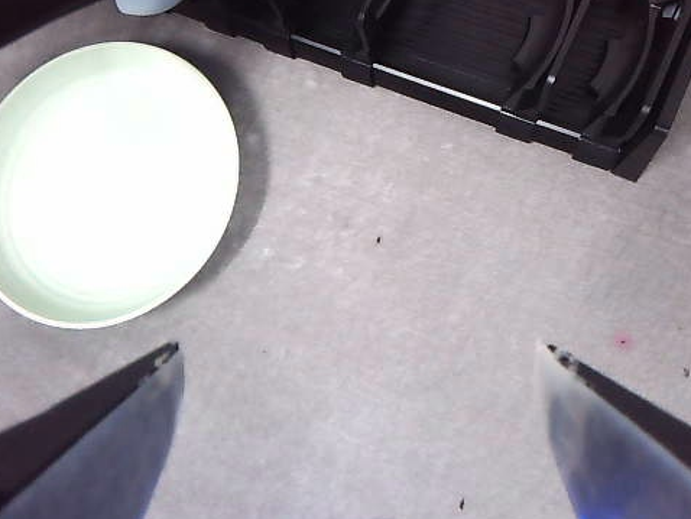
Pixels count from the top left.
Which is closer to the camera if you compare the rack seen at (476, 20) and pixel (35, 38)?
rack seen at (476, 20)

I need the actual distance from the rack seen at (476, 20) to the green plate seen at (101, 179), not the on-screen one. (in millimeters) Just the number.
283

Along the viewing direction, how far away is the green plate seen at (101, 179)? (in millimeters) Just the number.
471

how much behind pixel (77, 467) is pixel (156, 324)
(in millimeters) Just the number.
352

How far do you reckon pixel (35, 38) is from pixel (77, 467)? (in millimeters) Just the number.
500

Give the depth of pixel (100, 406) relative to the camera. (in millimeters) Just the number.
100

What's the camera depth reading for pixel (166, 402)? (in millimeters) Just the number.
119

Tell me how far into the scene pixel (603, 7) sits, measured from the camera. (in millimeters) Just the number.
405

